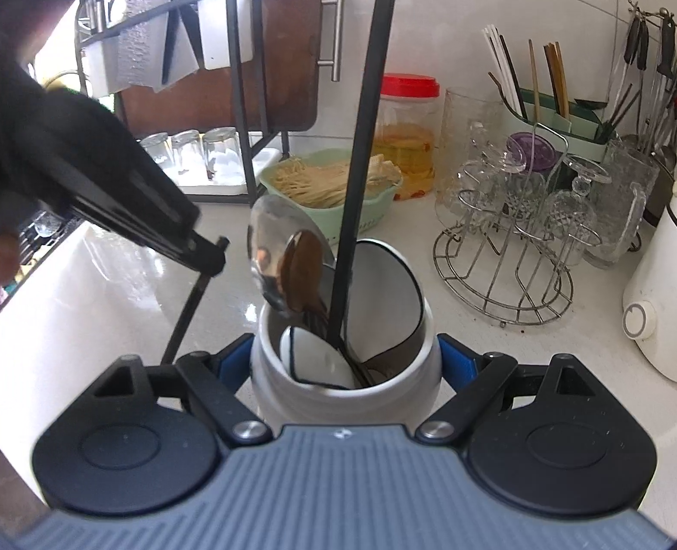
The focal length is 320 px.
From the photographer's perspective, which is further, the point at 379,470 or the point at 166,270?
the point at 166,270

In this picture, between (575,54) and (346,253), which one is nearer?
(346,253)

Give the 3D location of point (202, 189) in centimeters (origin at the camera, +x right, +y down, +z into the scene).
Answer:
(-20.0, -12.4, 42.5)

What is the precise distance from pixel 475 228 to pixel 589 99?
324mm

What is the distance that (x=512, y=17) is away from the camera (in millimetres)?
293

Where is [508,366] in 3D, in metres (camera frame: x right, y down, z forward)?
(0.050, 0.028, 0.082)

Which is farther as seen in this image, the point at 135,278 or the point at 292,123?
the point at 292,123

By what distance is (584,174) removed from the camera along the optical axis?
0.237m

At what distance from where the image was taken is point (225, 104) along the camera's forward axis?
411 millimetres

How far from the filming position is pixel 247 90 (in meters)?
0.384

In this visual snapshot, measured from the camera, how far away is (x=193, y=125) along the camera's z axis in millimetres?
436

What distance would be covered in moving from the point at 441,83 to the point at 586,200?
0.897 ft

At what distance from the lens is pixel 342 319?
107mm

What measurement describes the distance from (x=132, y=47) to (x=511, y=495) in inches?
20.68

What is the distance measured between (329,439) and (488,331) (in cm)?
24.9

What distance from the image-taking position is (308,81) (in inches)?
14.87

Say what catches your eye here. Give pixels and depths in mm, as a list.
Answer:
- white utensil holder (339, 377): 99 mm

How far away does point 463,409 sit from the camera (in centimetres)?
6.5
